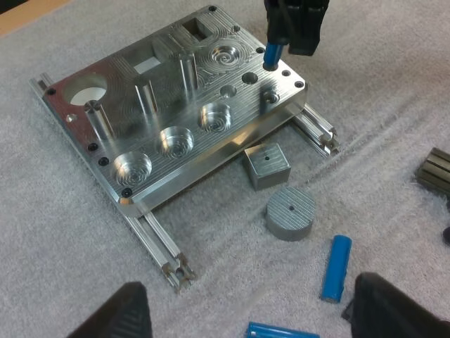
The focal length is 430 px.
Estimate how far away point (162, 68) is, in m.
0.491
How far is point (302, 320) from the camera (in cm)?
40.3
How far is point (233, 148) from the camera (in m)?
0.460
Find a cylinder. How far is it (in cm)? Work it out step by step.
Location: (341, 246)
Edges: (330, 302), (343, 235)
Size in the image = √((343 − 330)² + (302 − 235)²) = 68 px
Real size ≈ 6.7 cm
Distance = focal length × real size / size in the image = 430 × 6.7 / 68 = 42.4 cm
